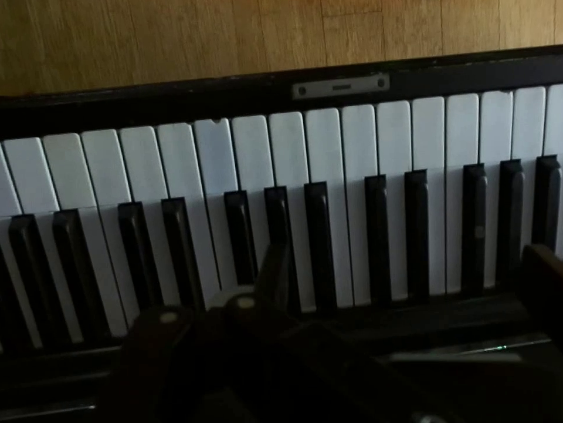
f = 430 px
Measured from the camera, the closer of the point at column 366, row 184 and the point at column 446, row 403 is the point at column 446, row 403.
The distance from the camera to the keyboard at pixel column 102, row 159 is 28.9 centimetres.
The metal plate at pixel column 340, row 87 lies at a distance from the keyboard at pixel column 102, row 159 of about 16.4 centimetres.
The estimated depth of the point at column 67, row 23 from the camera is 98.1 centimetres.
The estimated depth of the point at column 199, row 249 from the camera is 30.6 centimetres.
Measured from the camera, the metal plate at pixel column 340, row 87 is 29.5 centimetres away.
